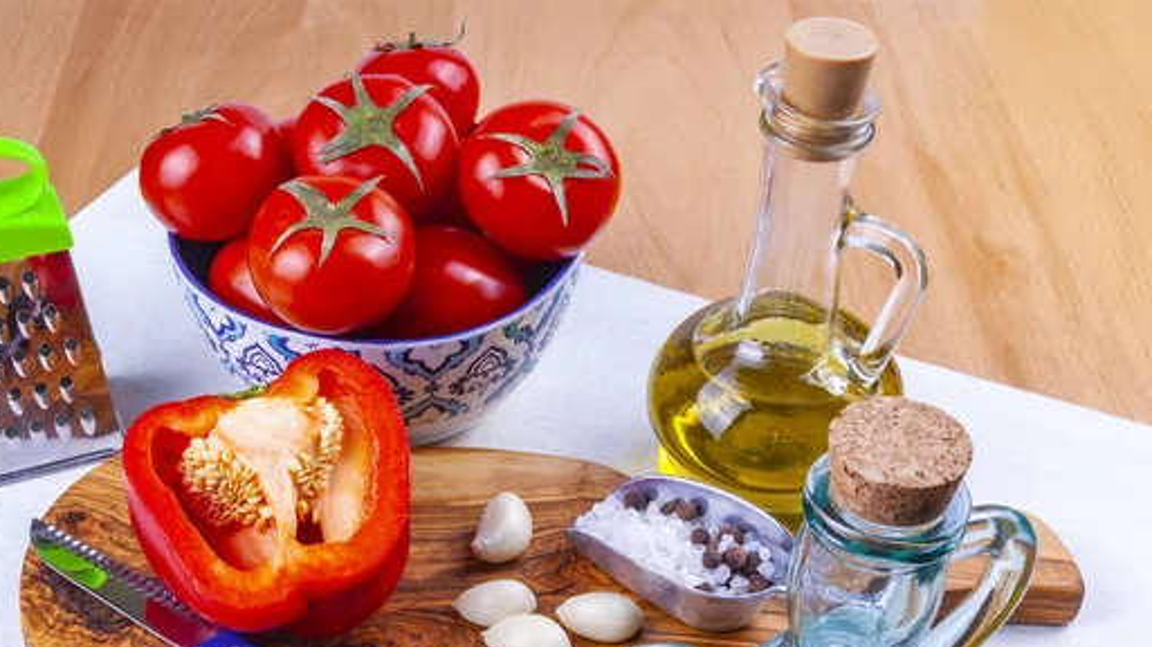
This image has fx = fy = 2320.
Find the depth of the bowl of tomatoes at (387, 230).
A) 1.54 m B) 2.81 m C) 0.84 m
C
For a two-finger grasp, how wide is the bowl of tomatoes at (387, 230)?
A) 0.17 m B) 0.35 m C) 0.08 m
A
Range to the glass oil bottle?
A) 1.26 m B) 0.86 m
B
